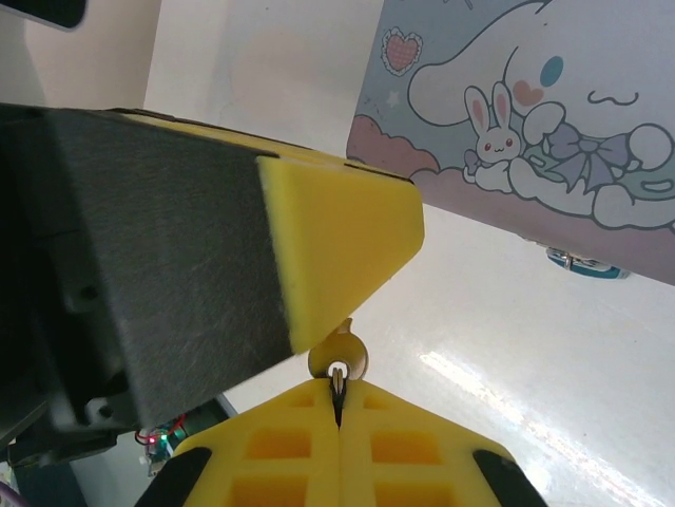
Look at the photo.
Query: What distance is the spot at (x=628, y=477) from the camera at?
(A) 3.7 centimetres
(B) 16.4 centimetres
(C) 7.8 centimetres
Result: (B) 16.4 centimetres
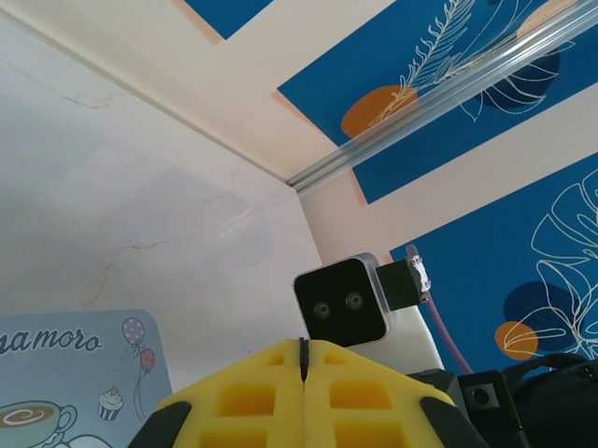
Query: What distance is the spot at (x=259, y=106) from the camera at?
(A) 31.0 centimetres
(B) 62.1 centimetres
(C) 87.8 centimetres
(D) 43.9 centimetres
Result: (B) 62.1 centimetres
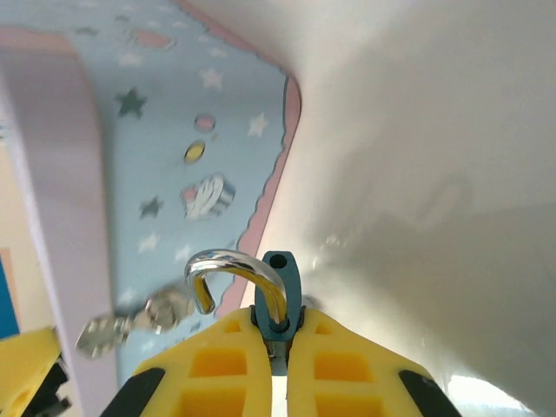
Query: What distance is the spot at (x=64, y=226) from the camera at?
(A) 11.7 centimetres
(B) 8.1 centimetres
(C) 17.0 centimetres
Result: (B) 8.1 centimetres
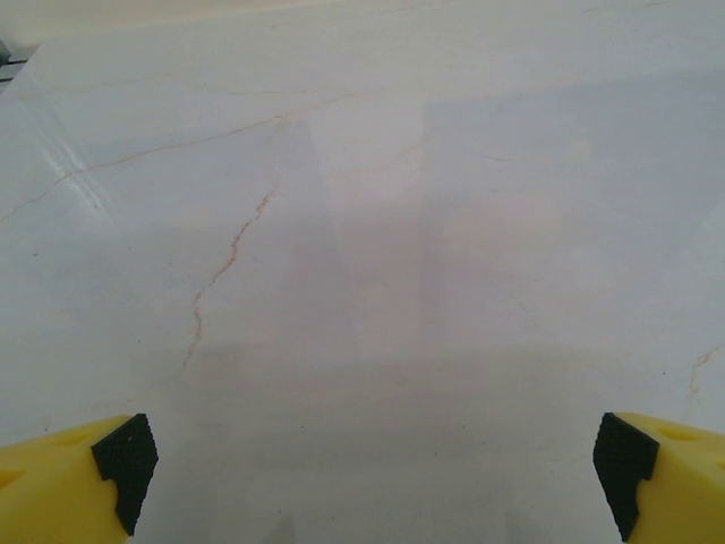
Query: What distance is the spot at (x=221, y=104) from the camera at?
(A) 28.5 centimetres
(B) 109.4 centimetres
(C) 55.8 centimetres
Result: (A) 28.5 centimetres
